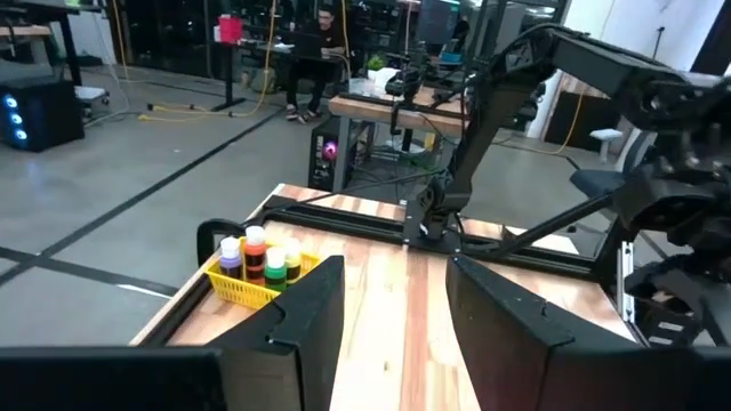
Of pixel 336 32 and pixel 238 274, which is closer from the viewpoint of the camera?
pixel 238 274

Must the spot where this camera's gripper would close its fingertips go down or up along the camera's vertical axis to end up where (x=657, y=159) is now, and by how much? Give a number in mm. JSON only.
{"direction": "up", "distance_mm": 58}

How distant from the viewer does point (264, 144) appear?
3.69 m

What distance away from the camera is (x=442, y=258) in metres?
0.78

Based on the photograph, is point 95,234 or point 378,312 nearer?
point 378,312

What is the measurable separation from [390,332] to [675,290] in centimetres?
37.3

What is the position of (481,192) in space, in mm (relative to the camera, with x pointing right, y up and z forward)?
(1012, 149, 3296)

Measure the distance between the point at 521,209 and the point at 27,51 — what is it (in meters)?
4.25

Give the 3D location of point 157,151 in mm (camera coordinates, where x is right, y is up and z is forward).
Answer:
(-1826, 501, 3184)

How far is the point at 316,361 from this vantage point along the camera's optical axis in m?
0.07

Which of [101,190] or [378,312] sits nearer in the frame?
[378,312]

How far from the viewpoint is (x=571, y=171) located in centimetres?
419.8

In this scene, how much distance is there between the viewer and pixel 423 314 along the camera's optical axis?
0.62 metres

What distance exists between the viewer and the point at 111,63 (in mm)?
4991

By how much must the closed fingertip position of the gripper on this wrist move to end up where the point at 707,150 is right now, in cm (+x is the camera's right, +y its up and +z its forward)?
(26.8, 6.7, 19.0)

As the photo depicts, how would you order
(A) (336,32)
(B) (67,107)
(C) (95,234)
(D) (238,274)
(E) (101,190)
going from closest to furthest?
(D) (238,274), (C) (95,234), (E) (101,190), (B) (67,107), (A) (336,32)

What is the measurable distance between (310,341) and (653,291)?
39.3 centimetres

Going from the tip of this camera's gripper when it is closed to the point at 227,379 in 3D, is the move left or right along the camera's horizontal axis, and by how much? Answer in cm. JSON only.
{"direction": "left", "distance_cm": 2.3}

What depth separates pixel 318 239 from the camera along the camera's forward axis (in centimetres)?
78.7

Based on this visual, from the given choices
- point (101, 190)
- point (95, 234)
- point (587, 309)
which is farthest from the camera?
point (101, 190)

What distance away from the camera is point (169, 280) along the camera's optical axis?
5.953ft

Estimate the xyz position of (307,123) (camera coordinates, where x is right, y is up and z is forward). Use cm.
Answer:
(-72.9, 103.5, 449.6)

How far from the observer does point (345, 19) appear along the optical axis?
4.19 metres

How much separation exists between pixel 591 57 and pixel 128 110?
464.8 centimetres

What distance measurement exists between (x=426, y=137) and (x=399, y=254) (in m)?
2.80

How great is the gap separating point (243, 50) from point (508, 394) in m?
5.62

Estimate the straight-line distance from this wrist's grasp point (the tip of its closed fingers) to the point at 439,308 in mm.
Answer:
565
